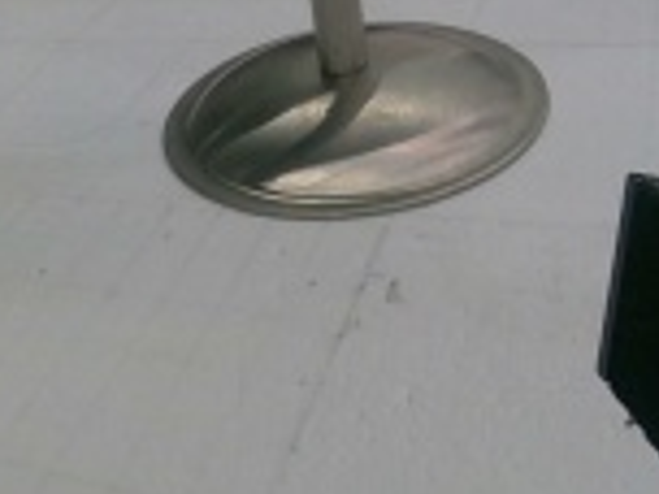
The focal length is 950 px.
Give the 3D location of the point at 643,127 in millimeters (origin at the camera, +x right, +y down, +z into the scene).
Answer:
(106, -42, 346)

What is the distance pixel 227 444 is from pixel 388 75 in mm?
179

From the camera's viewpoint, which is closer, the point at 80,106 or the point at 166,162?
the point at 166,162

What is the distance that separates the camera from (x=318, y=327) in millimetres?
280

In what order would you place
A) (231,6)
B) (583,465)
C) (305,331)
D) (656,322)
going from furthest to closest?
(231,6), (305,331), (583,465), (656,322)

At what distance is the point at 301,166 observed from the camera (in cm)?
34.0

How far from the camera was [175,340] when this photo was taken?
0.921 ft

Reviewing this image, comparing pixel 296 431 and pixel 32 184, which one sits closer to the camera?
pixel 296 431

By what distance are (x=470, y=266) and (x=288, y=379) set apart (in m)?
0.069

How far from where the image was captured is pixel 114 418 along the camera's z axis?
0.258 metres

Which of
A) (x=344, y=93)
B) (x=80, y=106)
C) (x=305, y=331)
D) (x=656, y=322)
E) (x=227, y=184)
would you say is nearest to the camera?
(x=656, y=322)

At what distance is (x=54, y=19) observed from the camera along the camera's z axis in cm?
49.8

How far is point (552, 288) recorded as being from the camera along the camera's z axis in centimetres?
28.4

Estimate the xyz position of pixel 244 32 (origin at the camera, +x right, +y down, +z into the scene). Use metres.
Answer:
(-0.041, -0.104, 0.450)

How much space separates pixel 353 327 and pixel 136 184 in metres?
0.118

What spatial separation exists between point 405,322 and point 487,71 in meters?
0.140

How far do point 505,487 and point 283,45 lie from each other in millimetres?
249

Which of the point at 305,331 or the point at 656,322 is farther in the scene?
the point at 305,331

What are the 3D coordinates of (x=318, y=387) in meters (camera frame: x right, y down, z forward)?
(-0.004, 0.038, 0.261)

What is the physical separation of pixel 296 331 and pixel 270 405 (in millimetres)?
30

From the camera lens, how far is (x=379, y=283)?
292 millimetres

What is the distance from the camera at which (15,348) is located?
0.935 feet

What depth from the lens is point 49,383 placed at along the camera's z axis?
271 millimetres
